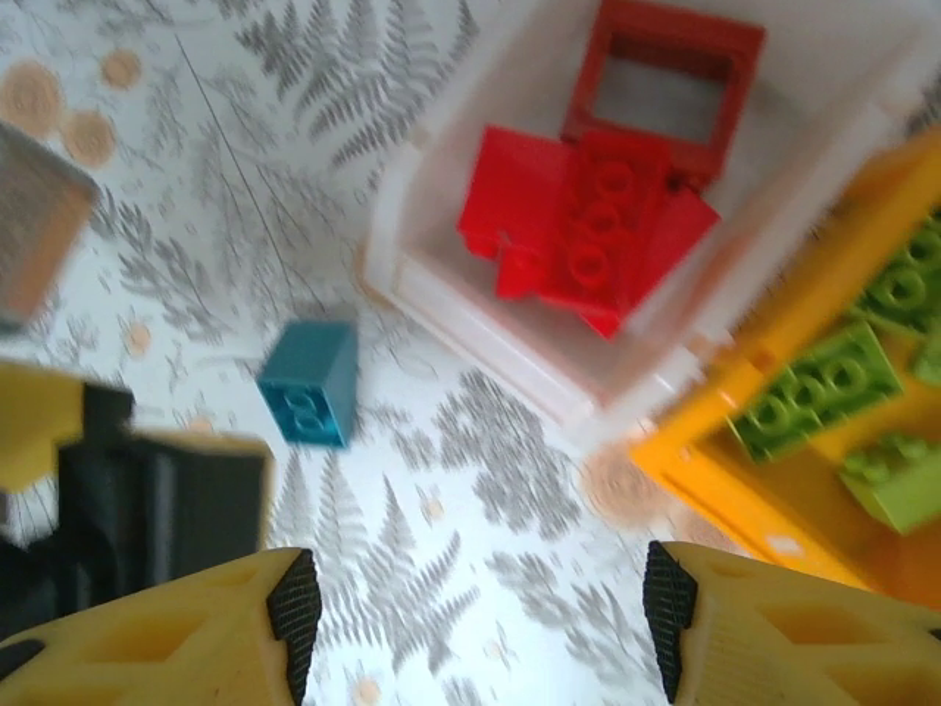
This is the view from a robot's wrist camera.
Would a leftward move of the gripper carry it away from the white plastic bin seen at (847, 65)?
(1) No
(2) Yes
(2)

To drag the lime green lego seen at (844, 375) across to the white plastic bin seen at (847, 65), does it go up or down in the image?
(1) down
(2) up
(2)

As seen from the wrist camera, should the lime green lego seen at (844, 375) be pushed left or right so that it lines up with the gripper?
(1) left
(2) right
(1)

